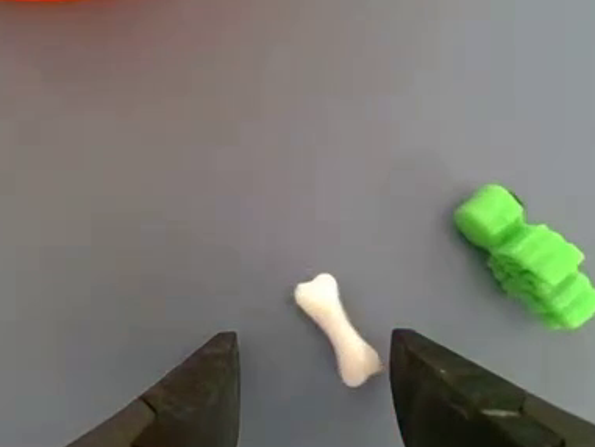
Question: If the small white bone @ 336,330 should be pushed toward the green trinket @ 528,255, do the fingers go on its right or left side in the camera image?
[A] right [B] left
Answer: B

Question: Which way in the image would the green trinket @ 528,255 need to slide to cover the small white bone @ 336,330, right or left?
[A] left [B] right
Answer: A

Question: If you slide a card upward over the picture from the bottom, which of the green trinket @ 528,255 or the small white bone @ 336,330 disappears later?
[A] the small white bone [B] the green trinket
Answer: B

